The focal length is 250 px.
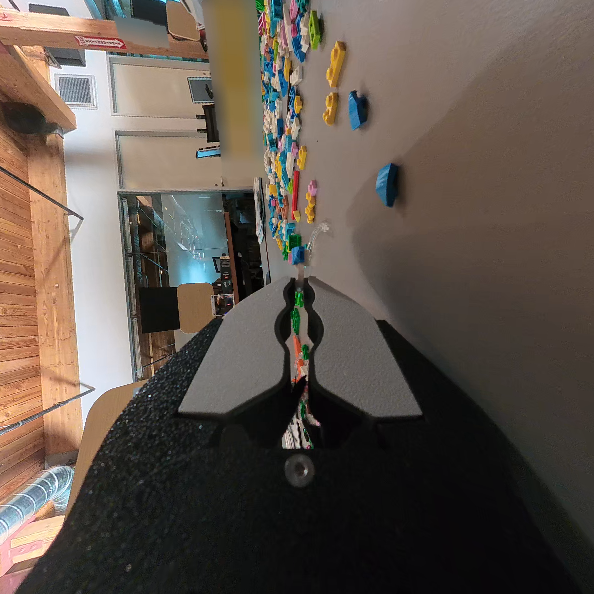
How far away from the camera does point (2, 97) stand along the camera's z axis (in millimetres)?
3089

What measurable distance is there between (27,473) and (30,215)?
3233 mm

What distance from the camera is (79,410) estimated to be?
3.29 meters

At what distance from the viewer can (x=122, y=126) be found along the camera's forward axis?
3.82 m

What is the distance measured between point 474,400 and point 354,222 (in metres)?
0.10

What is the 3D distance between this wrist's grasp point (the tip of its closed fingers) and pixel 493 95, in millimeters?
104

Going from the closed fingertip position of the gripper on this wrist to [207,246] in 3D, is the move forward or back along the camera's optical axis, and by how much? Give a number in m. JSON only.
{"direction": "forward", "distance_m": 3.854}

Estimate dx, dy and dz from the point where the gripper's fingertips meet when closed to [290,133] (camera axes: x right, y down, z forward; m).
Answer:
(-0.006, -0.144, 0.090)

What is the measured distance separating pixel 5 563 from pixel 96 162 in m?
4.53

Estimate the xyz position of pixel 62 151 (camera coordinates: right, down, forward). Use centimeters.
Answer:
(-336.7, -209.3, 357.6)

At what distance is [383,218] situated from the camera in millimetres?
107

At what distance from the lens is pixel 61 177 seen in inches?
137.76

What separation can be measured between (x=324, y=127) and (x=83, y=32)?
419.9 cm

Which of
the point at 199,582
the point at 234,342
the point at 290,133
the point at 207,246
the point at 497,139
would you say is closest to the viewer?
the point at 199,582

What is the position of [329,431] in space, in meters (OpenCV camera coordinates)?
(0.010, 0.040, 0.075)

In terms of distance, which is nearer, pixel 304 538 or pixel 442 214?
pixel 304 538

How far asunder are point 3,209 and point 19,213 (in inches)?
8.84

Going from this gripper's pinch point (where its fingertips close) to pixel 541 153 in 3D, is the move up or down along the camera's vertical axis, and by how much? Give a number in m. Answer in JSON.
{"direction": "up", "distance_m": 0.020}

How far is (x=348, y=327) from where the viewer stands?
0.09m

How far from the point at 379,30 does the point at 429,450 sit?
143mm

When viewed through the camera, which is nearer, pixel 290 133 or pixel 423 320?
pixel 423 320

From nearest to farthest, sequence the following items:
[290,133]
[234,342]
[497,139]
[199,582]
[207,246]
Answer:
1. [199,582]
2. [497,139]
3. [234,342]
4. [290,133]
5. [207,246]

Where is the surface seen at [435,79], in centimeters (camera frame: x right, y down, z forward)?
(4.1, -6.4, 7.4)

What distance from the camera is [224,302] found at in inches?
73.11

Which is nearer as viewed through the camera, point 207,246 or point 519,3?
point 519,3

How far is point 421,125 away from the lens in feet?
0.27

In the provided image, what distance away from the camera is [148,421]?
0.202 feet
